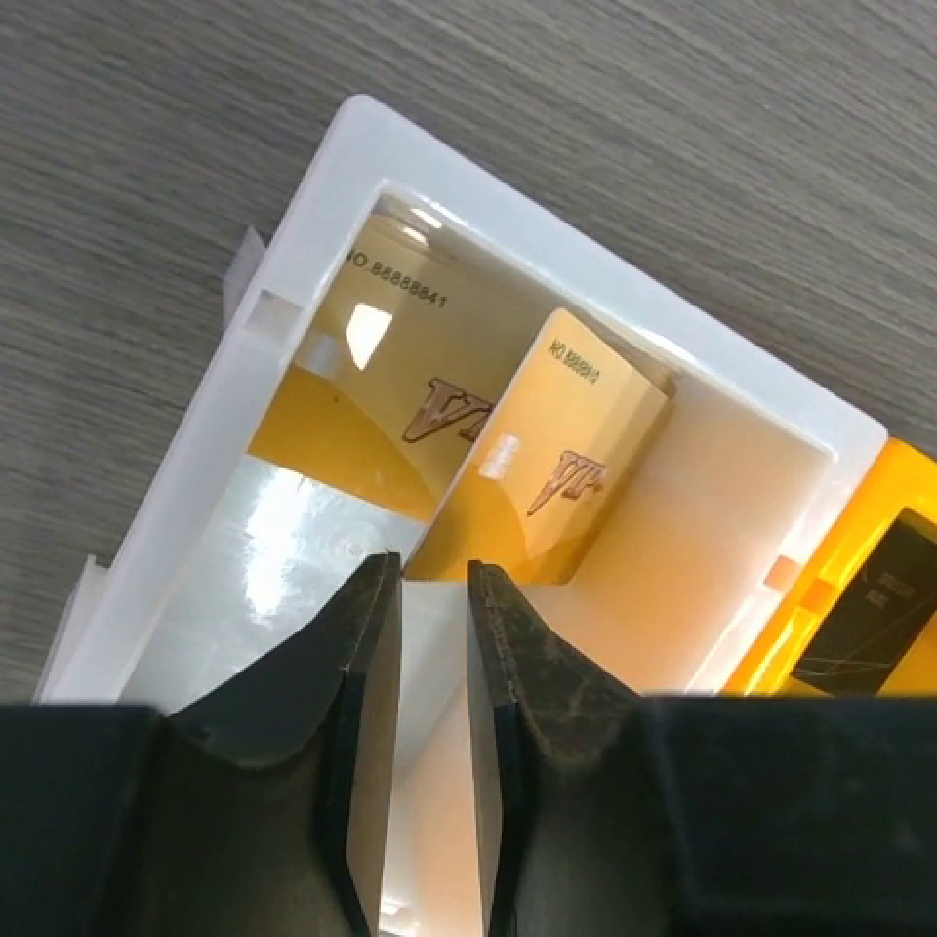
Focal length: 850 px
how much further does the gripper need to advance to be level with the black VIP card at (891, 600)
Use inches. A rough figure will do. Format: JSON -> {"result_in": 2}
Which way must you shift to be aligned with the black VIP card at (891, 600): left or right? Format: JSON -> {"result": "right"}
